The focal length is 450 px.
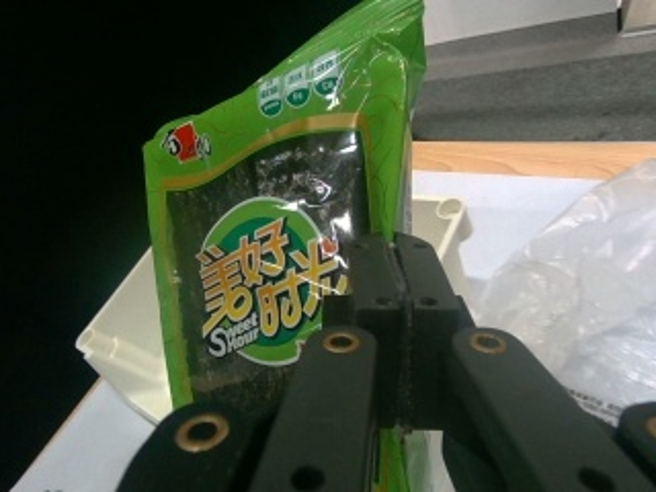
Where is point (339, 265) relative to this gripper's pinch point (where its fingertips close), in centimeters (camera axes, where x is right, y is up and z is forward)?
(-1.1, 0.1, 1.1)

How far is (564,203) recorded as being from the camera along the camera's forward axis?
0.339 m

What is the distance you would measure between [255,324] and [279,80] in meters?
0.077

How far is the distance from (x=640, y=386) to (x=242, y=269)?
232 millimetres

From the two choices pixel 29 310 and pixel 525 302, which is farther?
pixel 29 310

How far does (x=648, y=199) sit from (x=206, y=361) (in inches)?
9.56

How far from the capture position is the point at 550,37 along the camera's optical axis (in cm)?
153.9

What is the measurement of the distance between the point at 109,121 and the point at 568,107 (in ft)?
4.149

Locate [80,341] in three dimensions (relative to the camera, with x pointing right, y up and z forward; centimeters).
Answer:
(-21.0, -8.1, 38.9)

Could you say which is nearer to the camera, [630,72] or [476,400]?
[476,400]

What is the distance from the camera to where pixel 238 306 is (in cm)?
14.6

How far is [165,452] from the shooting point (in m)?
0.054

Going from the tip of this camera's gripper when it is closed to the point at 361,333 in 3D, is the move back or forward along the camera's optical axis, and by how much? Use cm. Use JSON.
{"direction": "back", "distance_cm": 3.9}

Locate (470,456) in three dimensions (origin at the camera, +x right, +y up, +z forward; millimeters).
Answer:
(22, -32, 66)

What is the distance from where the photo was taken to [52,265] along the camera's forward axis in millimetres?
1069

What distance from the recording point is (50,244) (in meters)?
1.058

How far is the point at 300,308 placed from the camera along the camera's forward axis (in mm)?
129

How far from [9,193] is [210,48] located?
24.39 inches

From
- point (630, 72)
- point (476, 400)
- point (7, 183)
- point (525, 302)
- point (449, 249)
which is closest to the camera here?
point (476, 400)

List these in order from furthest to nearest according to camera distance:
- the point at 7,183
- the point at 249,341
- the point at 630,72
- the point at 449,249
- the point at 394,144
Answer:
the point at 630,72 > the point at 7,183 > the point at 449,249 > the point at 249,341 > the point at 394,144

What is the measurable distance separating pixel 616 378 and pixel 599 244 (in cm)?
7.7

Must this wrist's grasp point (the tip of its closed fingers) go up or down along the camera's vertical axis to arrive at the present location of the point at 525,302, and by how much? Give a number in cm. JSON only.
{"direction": "down", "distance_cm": 2.2}

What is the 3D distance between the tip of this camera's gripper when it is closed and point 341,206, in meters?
0.025

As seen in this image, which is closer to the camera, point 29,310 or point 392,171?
point 392,171

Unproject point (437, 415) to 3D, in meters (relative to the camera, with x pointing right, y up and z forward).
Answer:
(0.020, -0.030, 0.079)

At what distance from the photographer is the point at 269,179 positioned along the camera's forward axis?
0.473 feet

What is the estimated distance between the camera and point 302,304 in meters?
0.129
